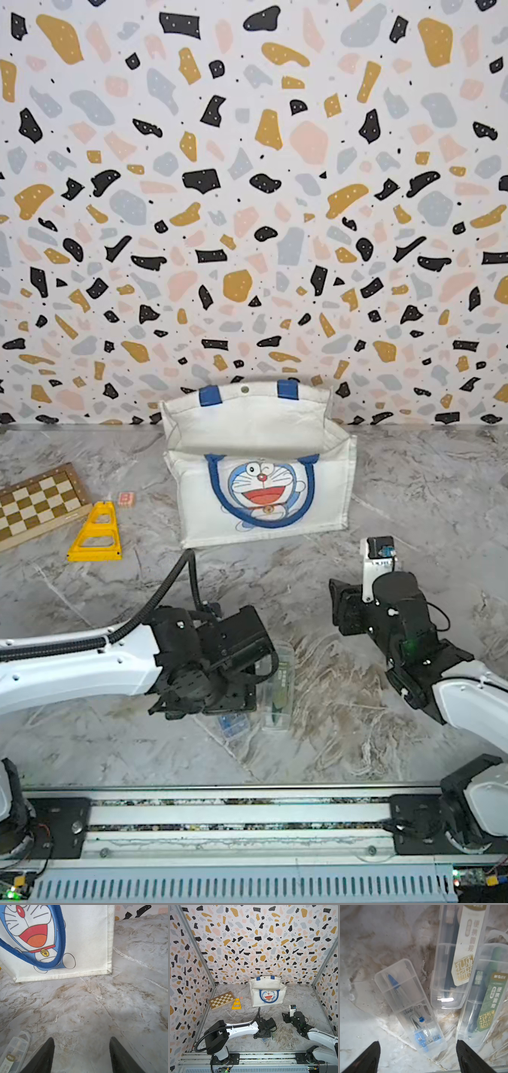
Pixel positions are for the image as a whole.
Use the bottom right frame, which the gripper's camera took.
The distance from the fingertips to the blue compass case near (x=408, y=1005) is 5 centimeters.
